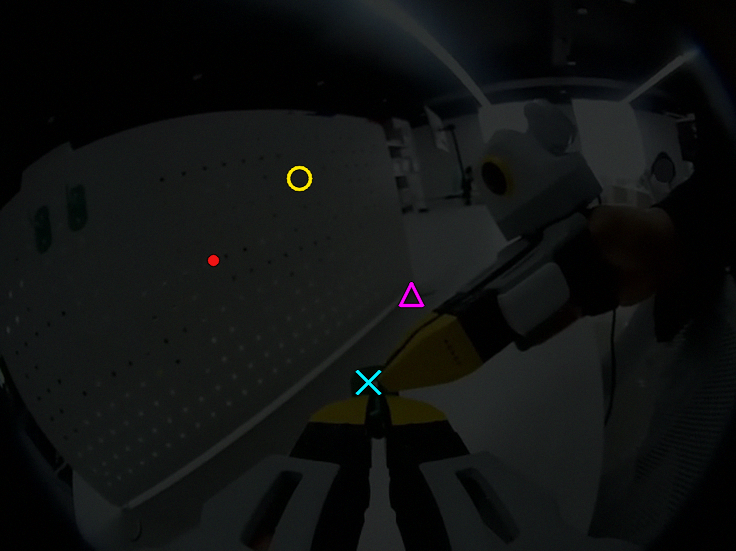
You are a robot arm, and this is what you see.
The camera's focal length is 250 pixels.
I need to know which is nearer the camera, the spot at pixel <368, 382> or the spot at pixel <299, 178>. The spot at pixel <368, 382>.
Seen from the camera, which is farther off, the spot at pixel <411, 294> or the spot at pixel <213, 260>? The spot at pixel <411, 294>.
